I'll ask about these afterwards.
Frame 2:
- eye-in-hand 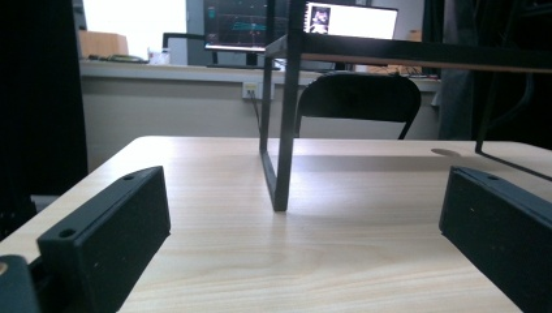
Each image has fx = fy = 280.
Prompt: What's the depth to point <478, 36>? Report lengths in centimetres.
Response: about 130.0 cm

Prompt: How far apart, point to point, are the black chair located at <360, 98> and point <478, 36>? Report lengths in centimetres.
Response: about 88.6 cm

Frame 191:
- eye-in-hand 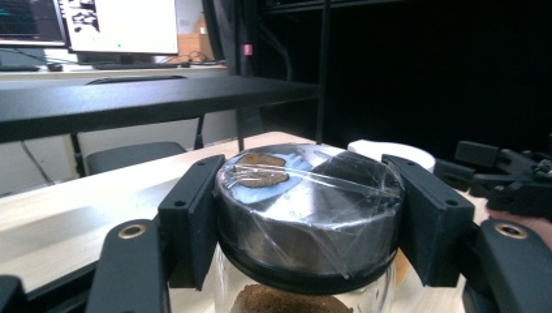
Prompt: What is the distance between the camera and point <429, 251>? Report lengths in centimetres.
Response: about 7.3 cm

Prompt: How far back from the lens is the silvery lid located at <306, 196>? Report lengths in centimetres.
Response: about 7.8 cm

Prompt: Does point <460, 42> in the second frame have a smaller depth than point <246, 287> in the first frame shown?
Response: no

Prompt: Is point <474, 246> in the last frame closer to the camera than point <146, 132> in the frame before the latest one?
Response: yes

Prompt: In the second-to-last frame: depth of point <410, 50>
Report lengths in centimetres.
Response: about 26.2 cm

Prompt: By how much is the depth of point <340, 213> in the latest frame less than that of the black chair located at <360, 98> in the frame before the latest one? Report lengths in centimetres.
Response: 79.9 cm

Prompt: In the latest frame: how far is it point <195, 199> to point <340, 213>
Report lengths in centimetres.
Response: about 3.8 cm

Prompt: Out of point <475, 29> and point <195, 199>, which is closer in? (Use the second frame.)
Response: point <195, 199>

